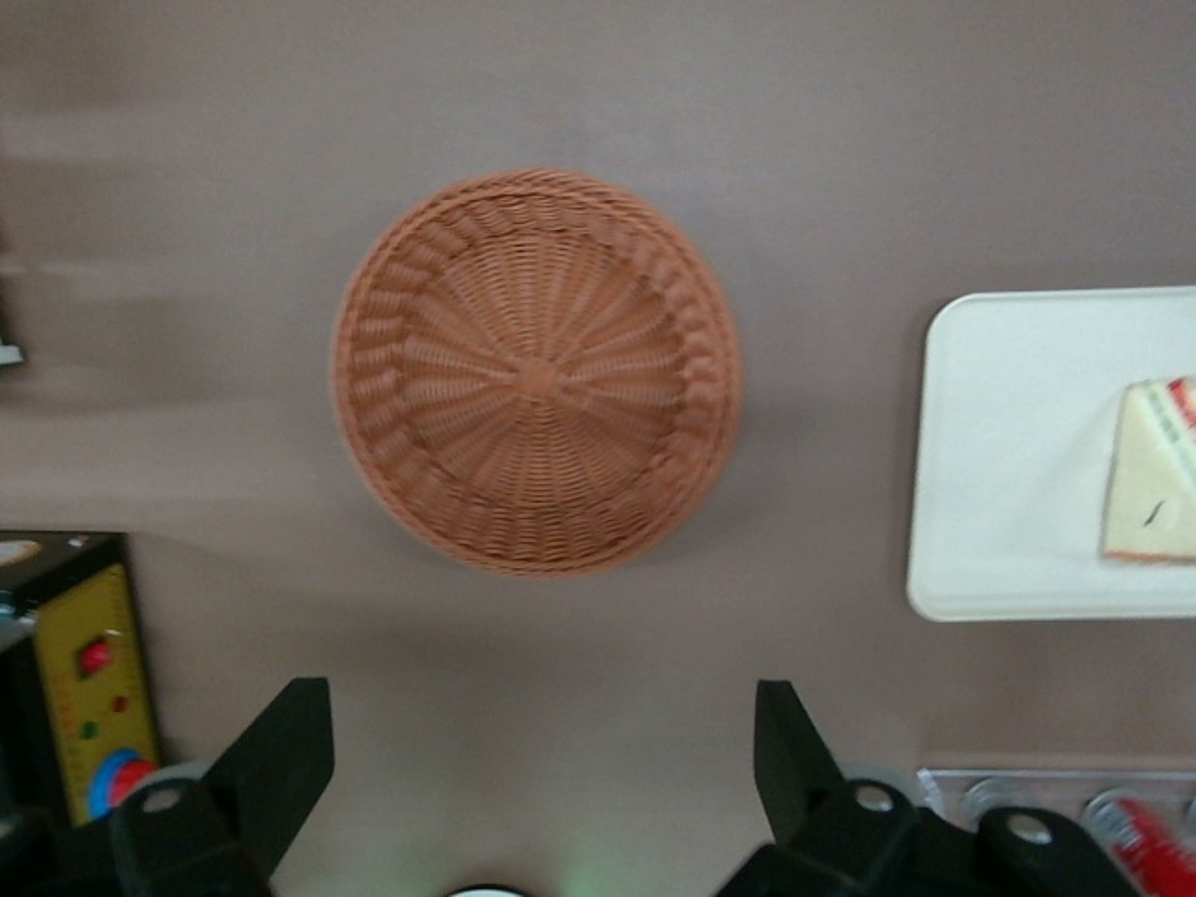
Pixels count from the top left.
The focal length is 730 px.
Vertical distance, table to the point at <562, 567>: 6 centimeters
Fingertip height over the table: 42 centimeters
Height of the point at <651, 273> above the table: 3 centimeters
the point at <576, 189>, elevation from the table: 6 centimeters
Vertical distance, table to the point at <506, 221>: 3 centimeters
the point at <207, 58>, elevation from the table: 0 centimeters
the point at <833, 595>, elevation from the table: 0 centimeters
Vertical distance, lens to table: 57 centimeters
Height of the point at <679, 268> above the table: 6 centimeters
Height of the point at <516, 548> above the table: 4 centimeters
